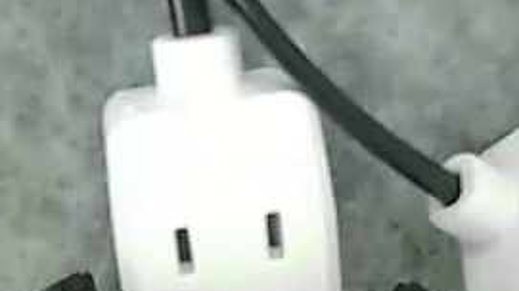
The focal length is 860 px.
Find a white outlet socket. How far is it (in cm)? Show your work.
Position in the image: (228, 263)
Edges: (116, 250), (336, 218)
Apparent span = sqrt((336 - 116)^2 + (250 - 218)^2) = 222 px
True span: about 3.0 cm
Depth = focal length * true span / apparent span = 860 * 3.0 / 222 = 11.6 cm
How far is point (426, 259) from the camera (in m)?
0.143
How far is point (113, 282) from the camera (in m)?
0.137
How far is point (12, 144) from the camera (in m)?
0.127
